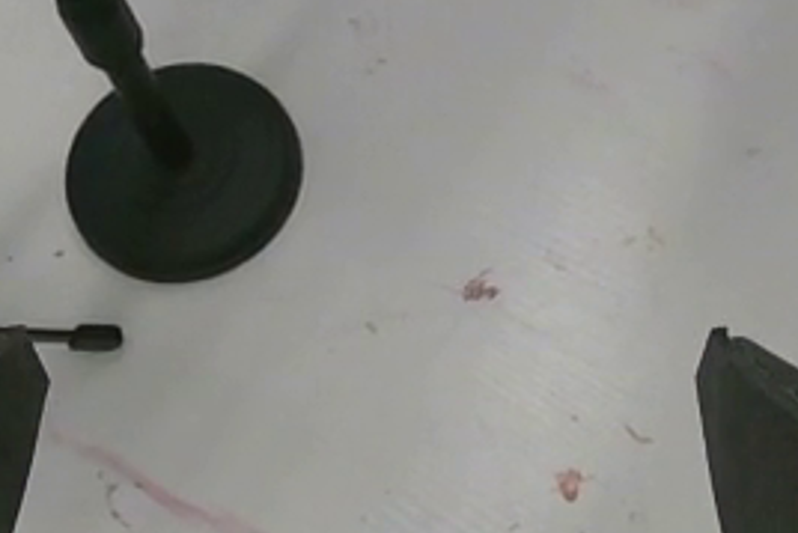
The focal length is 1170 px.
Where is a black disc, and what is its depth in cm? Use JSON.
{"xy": [159, 224], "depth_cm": 52.4}
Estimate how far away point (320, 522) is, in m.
0.474
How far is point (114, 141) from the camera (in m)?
0.542
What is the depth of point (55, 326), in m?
0.522
